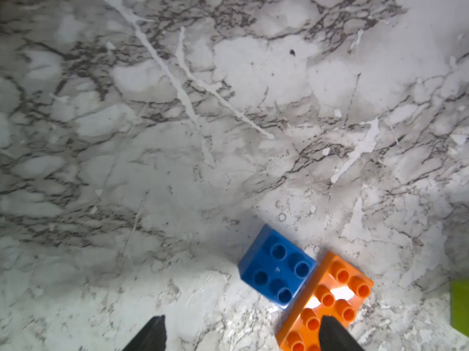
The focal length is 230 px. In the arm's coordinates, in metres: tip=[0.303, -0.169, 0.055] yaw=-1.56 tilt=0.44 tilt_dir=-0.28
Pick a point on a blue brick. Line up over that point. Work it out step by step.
Blue brick: pixel (274, 266)
Spot straight below the gripper: (229, 280)
Error right in the picture ≈ 0.023 m
Error up in the picture ≈ 0.013 m
Picture right, in the arm's axes = (cos(yaw), sin(yaw)) = (cos(-1.56), sin(-1.56)) = (0.011, -1.000)
Picture up, in the arm's axes = (-sin(yaw), cos(yaw)) = (1.000, 0.011)
Move = error right × picture right + error up × picture up = 0.023 × (0.011, -1.000) + 0.013 × (1.000, 0.011) = (0.013, -0.023) m
Goal = tip + move = (0.303, -0.169) + (0.013, -0.023) = (0.316, -0.192) m
Length of the move = √(0.013² + (-0.023)²) = 0.026 m
Already lined up (within 0.02 m)? 0.026 ≥ 0.02, so no
